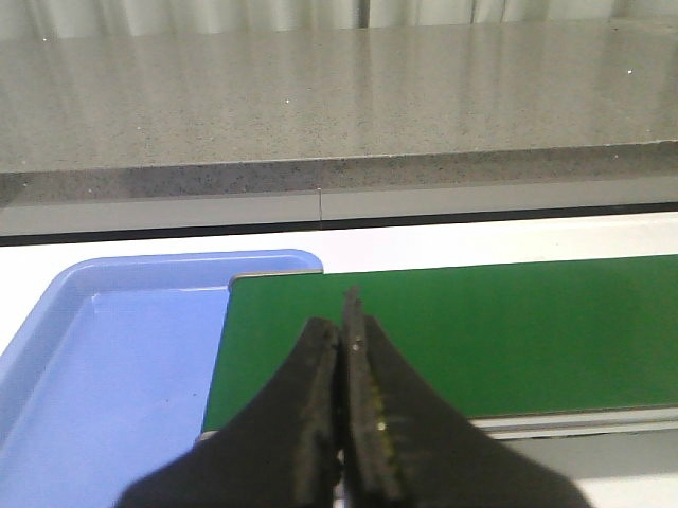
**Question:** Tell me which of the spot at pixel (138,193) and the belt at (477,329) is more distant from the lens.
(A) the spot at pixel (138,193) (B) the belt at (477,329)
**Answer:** A

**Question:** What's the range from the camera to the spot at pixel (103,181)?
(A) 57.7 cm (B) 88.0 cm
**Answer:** A

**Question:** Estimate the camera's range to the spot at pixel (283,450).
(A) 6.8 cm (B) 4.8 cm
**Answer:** A

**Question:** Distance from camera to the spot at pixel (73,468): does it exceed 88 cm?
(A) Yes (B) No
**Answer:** B

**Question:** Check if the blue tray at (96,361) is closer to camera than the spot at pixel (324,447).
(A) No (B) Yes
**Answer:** A

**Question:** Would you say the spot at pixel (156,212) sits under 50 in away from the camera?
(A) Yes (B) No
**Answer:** A

